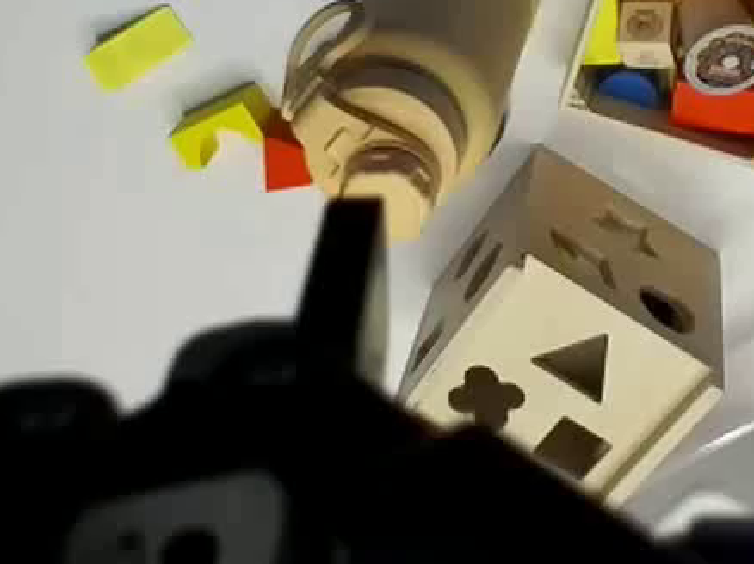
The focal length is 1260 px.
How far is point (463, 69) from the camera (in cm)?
57.8
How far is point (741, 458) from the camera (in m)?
0.879
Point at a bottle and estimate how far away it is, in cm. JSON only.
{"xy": [395, 90], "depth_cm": 53.8}
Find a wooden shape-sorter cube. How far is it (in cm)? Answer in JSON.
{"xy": [570, 317], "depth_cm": 69.7}
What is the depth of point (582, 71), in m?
0.765
